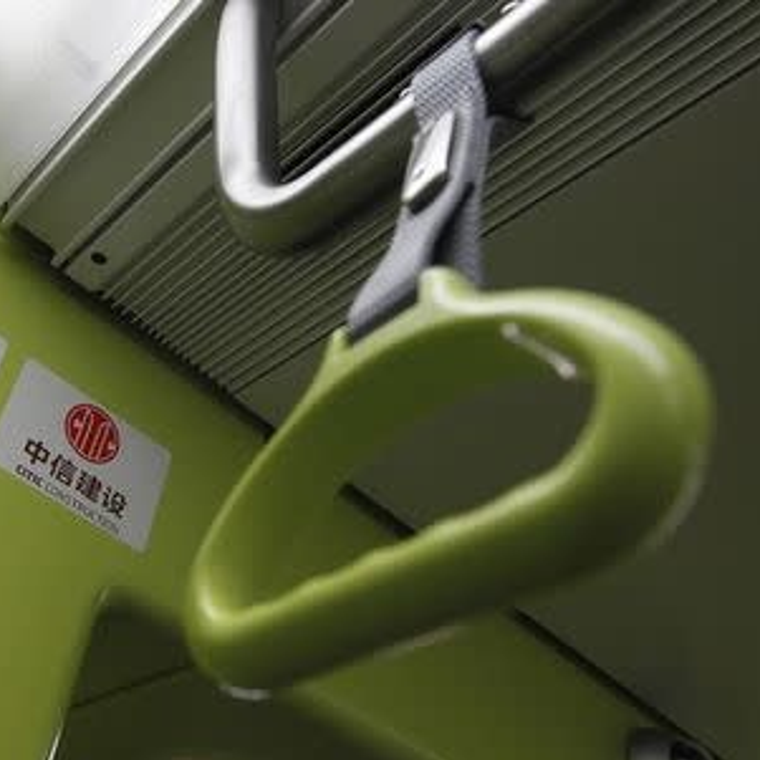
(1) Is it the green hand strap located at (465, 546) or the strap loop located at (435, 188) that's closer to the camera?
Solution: Looks like the green hand strap.
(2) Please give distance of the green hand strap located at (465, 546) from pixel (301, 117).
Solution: It's about 15.5 inches.
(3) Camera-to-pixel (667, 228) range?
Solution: That's 32.1 inches.
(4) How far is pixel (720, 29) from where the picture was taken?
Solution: Around 28.2 inches.
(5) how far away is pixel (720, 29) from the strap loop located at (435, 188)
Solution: Approximately 9.6 inches.
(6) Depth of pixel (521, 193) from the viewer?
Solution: Roughly 31.9 inches from the viewpoint.
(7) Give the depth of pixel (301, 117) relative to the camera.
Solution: 31.7 inches.
